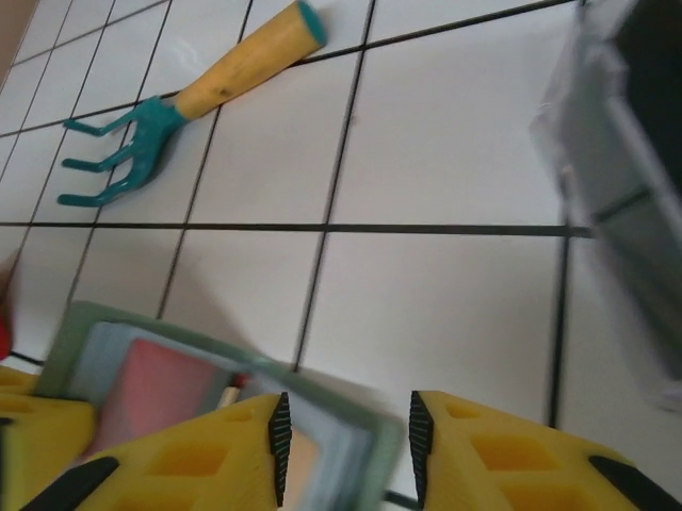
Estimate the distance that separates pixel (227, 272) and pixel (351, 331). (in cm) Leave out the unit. 8.1
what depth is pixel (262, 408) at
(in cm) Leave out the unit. 8.2
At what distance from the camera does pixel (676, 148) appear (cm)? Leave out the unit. 9.8
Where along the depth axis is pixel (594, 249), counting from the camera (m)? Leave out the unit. 0.138
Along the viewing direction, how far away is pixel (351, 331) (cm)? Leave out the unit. 17.4
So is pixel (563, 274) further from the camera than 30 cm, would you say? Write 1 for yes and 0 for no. 0
